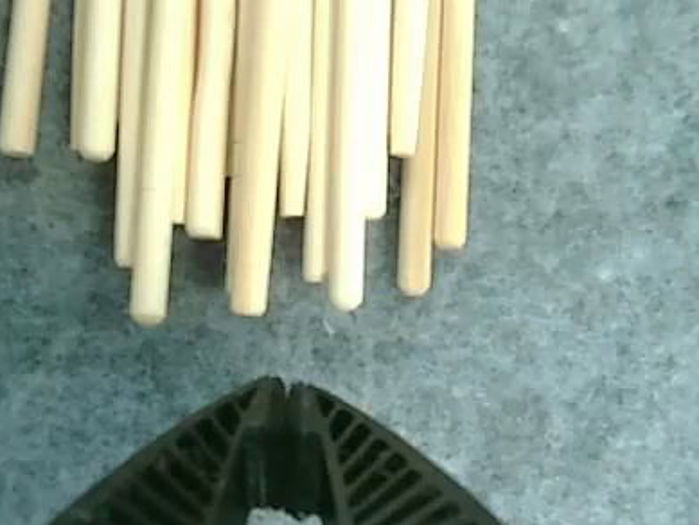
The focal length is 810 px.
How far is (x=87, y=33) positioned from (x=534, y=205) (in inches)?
3.18

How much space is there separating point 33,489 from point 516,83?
0.106 m

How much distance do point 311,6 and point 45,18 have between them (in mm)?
43

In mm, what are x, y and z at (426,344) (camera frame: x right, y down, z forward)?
(13, 14, 140)

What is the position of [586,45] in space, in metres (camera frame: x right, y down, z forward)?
(0.042, -0.039, 0.146)

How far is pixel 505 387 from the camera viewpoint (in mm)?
142

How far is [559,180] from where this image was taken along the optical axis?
144 mm

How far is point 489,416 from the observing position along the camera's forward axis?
141 mm

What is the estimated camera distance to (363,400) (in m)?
0.138

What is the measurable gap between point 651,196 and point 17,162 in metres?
0.109

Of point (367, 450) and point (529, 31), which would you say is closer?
point (367, 450)

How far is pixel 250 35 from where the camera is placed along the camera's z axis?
124 millimetres

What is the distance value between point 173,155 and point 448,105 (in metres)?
0.046

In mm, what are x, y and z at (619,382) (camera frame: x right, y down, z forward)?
(48, 21, 144)

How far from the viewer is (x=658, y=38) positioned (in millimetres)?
148

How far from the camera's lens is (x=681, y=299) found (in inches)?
5.77

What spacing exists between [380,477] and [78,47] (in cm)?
8.2

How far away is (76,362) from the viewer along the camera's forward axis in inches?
5.13

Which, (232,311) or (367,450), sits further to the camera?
(232,311)

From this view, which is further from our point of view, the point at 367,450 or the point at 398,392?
the point at 398,392

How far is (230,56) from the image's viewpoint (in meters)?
0.126
